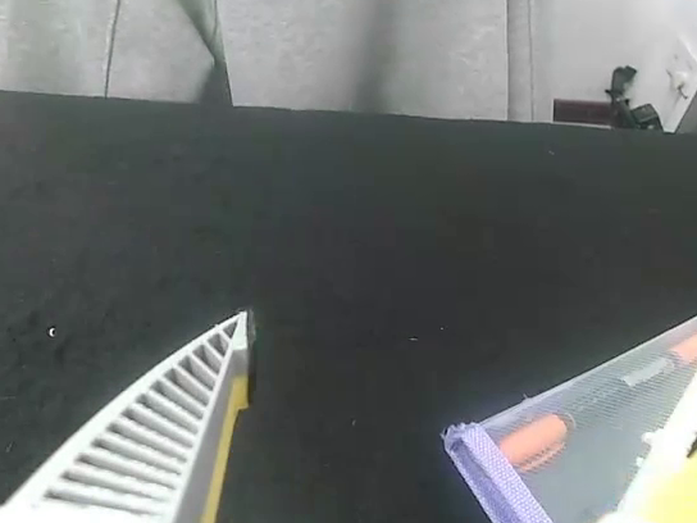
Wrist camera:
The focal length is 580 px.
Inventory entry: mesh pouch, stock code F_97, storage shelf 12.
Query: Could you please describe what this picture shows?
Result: A dark, flat surface with a ribbed white and yellow gripper finger at the lower left, a see-through mesh pouch with purple edging and orange-handled items at the lower right, and a pale grey backdrop behind.
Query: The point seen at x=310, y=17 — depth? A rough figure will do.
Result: Around 50 cm.
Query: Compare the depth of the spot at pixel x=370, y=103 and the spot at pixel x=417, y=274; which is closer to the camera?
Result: The spot at pixel x=417, y=274.
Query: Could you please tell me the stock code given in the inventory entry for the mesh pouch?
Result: The stock code for the mesh pouch is F_97.
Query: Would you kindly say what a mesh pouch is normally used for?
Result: Holding and carrying small items
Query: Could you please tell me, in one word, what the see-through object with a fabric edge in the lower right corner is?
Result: Pouch
